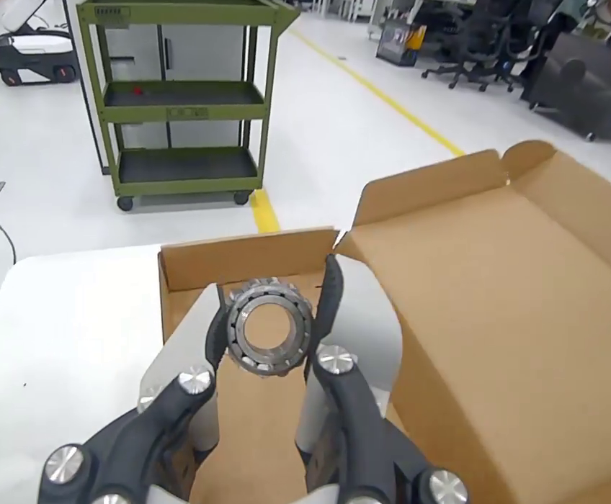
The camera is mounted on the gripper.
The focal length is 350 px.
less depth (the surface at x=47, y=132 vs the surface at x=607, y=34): surface at x=47, y=132
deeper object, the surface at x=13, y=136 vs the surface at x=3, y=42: surface at x=3, y=42
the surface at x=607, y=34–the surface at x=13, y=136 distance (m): 4.22
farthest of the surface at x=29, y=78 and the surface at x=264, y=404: surface at x=29, y=78
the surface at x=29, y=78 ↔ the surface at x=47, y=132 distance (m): 1.08
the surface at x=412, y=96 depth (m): 3.05
